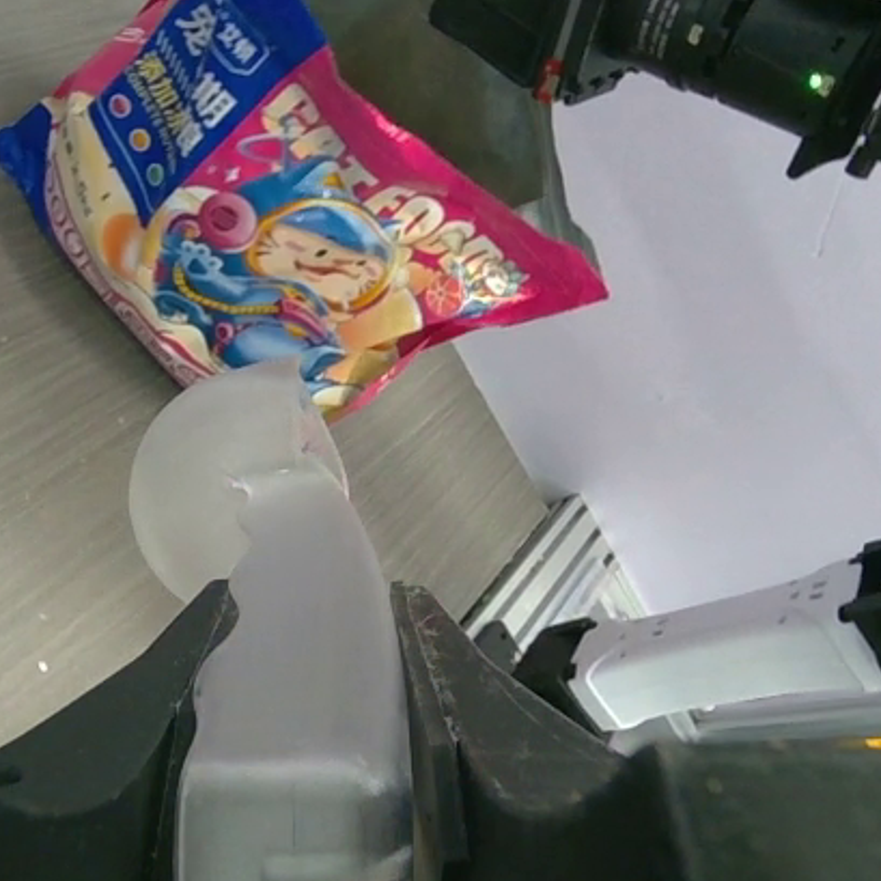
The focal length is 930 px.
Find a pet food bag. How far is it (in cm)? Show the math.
Position in the image: (272, 231)
Endpoints: (119, 35), (414, 355)
Size in pixels = √((414 − 119)² + (355 − 35)²) = 435 px
Physical size ≈ 23.2 cm
Depth = focal length × physical size ÷ size in pixels = 930 × 23.2 ÷ 435 = 49.6 cm
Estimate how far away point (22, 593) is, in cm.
55.5
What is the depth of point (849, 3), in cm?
36.4
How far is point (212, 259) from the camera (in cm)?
51.1
